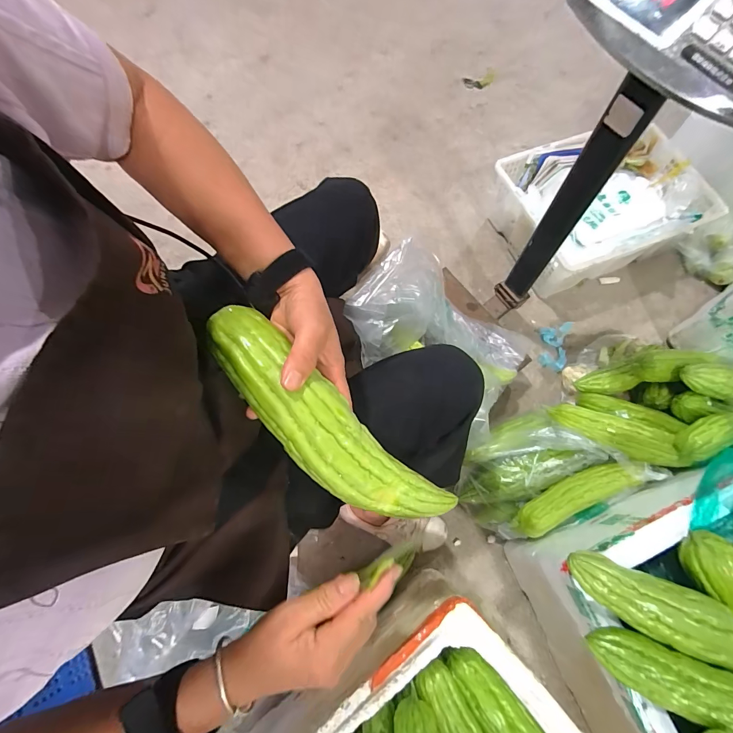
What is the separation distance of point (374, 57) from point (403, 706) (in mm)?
1782

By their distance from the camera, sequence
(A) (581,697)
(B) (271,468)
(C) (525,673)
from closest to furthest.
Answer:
(B) (271,468), (C) (525,673), (A) (581,697)

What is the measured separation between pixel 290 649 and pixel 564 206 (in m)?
0.716

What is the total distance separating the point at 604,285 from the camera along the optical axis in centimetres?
96.6

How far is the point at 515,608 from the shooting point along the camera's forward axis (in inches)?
27.12

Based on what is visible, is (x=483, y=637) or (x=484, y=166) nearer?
(x=483, y=637)

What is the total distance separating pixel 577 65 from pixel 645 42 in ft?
4.550

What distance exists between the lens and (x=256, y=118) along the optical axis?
1.277m

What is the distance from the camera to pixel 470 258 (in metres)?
1.026

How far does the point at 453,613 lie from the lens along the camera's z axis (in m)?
0.438

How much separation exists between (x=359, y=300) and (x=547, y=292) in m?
0.662

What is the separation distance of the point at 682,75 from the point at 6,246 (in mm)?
584

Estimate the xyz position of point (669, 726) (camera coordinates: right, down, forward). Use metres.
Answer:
(0.366, 0.434, 0.394)

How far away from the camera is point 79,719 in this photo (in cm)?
26.3

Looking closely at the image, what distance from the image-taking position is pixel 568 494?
0.620m

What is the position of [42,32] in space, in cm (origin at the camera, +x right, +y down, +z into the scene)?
(-17.7, -18.3, 21.5)

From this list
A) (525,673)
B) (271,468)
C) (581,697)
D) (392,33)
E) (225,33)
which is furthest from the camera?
(225,33)

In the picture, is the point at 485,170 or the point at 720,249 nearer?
the point at 720,249

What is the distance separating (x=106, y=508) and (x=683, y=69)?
0.619m

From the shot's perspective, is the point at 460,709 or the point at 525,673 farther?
the point at 460,709

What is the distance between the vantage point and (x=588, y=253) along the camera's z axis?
89.9 centimetres

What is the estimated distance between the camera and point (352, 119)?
1.205 metres

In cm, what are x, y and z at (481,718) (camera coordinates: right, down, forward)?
(16.1, 48.8, 47.0)
